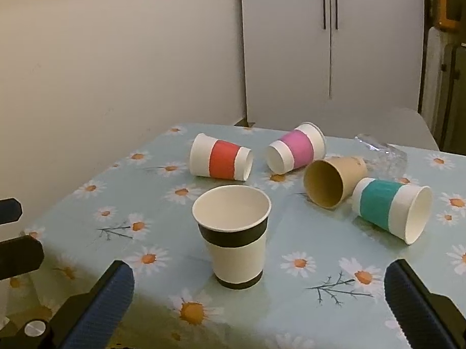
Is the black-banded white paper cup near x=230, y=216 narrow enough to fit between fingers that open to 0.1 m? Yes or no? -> yes
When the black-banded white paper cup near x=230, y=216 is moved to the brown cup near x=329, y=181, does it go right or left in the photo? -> right
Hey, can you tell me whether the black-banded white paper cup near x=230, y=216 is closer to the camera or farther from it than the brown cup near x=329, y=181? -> closer
